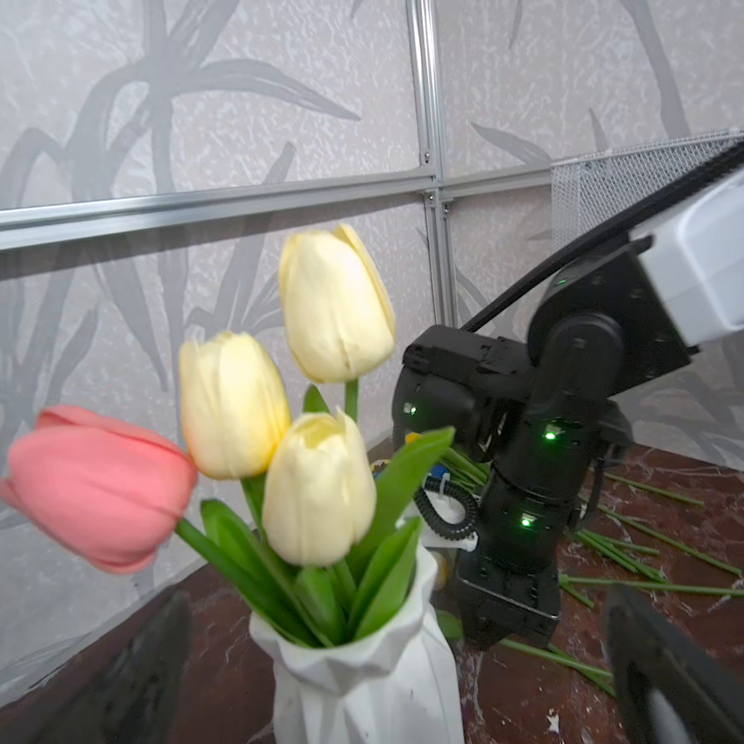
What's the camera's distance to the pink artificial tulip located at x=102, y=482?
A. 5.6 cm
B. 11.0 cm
B
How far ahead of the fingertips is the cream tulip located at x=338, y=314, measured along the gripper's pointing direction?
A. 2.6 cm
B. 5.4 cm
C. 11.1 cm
B
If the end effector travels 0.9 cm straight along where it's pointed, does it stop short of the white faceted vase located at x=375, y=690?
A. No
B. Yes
B
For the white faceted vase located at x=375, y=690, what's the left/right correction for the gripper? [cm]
Left 0.6 cm
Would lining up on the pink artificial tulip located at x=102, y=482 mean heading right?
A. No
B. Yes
A
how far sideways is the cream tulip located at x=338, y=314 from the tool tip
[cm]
Left 1.5 cm
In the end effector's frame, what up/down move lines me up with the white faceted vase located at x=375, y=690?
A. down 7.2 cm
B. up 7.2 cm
A
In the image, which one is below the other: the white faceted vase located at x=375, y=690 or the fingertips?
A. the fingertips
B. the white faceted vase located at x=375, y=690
B
